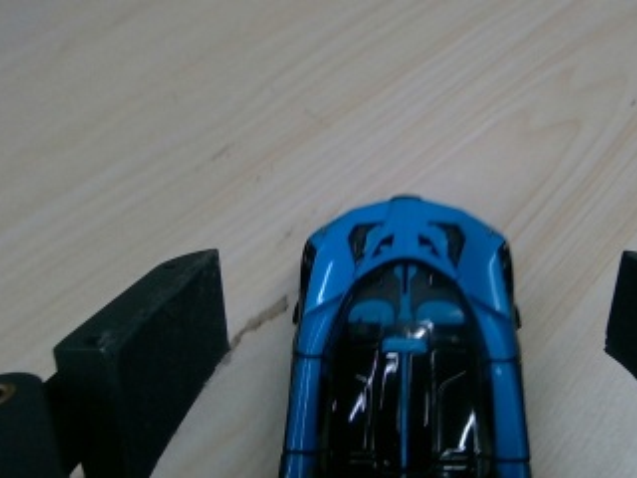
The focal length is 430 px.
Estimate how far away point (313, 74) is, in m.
0.227
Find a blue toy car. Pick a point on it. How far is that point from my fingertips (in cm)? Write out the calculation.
Where the fingertips would meet: pixel (415, 267), depth ≈ 11.4 cm
Blue toy car: pixel (405, 409), depth ≈ 10.8 cm
Ahead = object depth - fingertip depth = 10.8 - 11.4 = -0.6 cm
Right of the fingertips ≈ -0.3 cm
Down from the fingertips ≈ 3.5 cm
Straight-line distance = √(ahead² + right² + down²) = √((-0.6)² + (-0.3)² + 3.5²) = 3.6 cm
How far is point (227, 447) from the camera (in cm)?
13.5
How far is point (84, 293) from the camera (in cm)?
16.9
